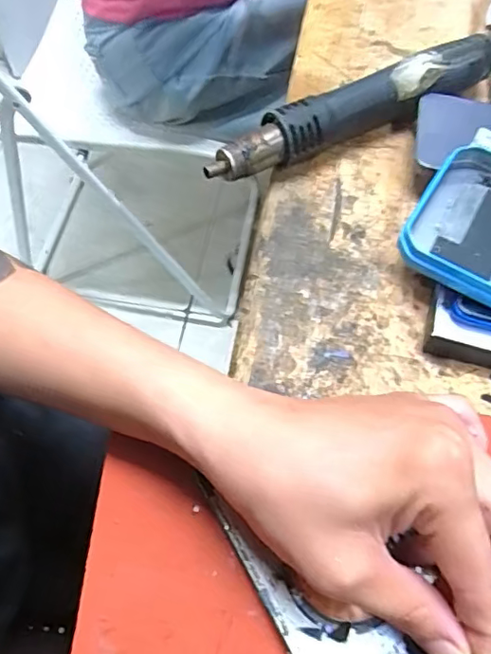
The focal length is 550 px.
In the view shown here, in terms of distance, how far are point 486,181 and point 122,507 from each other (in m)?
0.29

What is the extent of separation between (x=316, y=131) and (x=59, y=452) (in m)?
0.33

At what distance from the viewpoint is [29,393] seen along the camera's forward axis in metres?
0.27

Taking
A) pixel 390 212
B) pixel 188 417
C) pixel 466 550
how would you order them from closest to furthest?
pixel 466 550 < pixel 188 417 < pixel 390 212

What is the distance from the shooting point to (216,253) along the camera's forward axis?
1321mm

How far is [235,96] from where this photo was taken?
31.85 inches

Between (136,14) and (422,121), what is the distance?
0.51 meters

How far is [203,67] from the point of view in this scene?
75.6cm

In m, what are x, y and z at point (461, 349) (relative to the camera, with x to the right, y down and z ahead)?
(0.115, 0.015, 0.299)

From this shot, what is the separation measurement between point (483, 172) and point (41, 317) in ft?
0.91

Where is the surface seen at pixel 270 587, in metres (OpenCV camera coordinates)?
(0.010, 0.114, 0.227)

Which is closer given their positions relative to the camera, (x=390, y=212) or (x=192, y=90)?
(x=390, y=212)

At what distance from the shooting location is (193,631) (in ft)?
0.73

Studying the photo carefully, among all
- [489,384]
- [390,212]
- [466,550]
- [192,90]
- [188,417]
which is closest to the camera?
[466,550]

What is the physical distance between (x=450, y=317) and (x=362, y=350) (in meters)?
0.06

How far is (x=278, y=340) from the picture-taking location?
0.31 meters

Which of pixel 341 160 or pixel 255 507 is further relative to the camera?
pixel 341 160

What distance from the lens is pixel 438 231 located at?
13.04 inches

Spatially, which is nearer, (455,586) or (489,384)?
(455,586)

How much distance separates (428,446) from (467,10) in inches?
18.58

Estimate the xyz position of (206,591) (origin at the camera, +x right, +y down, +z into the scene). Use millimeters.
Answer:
(-18, 119, 230)

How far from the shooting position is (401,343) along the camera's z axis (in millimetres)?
315

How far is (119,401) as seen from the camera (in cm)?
23.5
